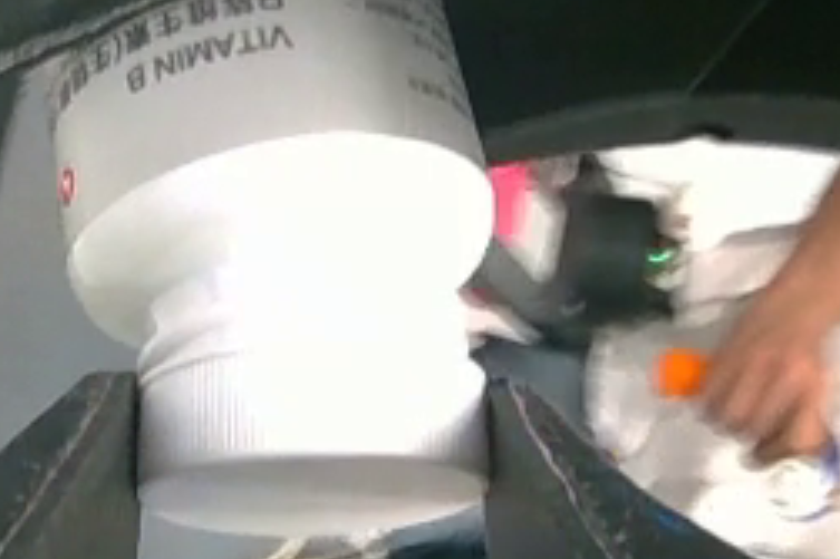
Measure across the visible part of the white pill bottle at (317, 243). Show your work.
True span ~ 4.8 cm
Edge pixels: (86, 308), (489, 196)
Apparent span = sqrt((489 - 86)**2 + (308 - 196)**2) = 418 px
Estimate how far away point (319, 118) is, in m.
0.136
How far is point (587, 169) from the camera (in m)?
1.056
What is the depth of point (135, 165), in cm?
13.8
